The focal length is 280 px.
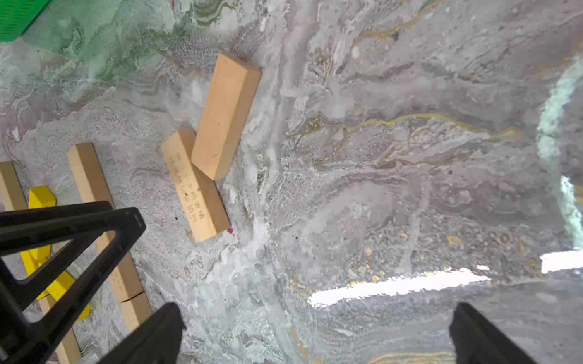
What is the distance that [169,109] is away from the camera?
0.746ft

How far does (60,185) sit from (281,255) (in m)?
0.314

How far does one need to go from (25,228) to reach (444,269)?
0.673ft

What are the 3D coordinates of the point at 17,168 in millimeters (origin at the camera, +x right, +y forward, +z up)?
(-376, 414, 19)

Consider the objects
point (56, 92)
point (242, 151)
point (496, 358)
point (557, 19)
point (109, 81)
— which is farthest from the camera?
point (56, 92)

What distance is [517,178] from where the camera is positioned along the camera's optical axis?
115mm

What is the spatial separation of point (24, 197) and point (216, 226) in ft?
1.252

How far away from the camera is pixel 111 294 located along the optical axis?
0.335 metres

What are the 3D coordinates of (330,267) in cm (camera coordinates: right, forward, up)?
(2.5, 17.5, -4.8)

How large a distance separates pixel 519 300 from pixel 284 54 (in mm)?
168

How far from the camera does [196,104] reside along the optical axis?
0.688ft

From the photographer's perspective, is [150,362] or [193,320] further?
[193,320]

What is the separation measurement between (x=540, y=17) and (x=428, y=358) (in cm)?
16.1

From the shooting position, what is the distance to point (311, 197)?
0.173m

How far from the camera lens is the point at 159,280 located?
11.03 inches

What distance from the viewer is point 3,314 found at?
134mm

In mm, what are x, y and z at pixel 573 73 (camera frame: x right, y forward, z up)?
(110, 98, 39)

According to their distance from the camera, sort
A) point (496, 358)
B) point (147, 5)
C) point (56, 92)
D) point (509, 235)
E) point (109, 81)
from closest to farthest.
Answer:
point (496, 358) → point (509, 235) → point (147, 5) → point (109, 81) → point (56, 92)

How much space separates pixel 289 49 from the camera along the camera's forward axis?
161 mm

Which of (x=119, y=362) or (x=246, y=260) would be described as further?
(x=246, y=260)

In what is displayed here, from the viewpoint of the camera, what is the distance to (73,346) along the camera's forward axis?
40.8 centimetres

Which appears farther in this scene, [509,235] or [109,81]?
[109,81]

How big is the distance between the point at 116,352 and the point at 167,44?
200mm
